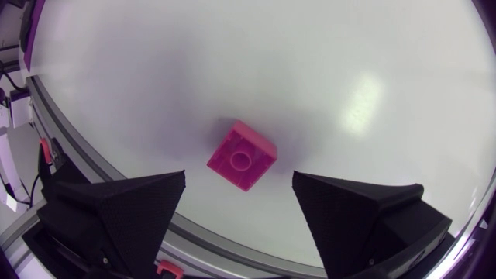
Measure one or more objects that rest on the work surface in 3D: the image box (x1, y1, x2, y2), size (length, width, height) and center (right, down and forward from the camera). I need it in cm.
1. pink plastic block: [207, 121, 277, 191], [3.5, 3.3, 2.1], [-0.2, 1.0, 11.7] cm

